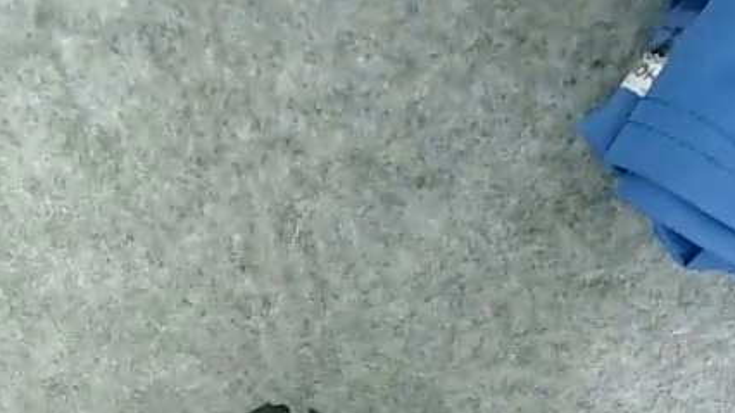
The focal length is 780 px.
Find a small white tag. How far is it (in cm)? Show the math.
Position in the image: (640, 82)
Edges: (633, 90), (657, 54)
Span in pixels = √((657 - 633)² + (90 - 54)²) = 43 px
Actual span ≈ 1.0 cm
Distance = focal length · actual span / span in pixels = 780 · 1.0 / 43 = 18.1 cm
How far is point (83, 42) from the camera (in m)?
0.203
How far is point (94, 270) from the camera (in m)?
0.226
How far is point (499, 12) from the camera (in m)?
0.200
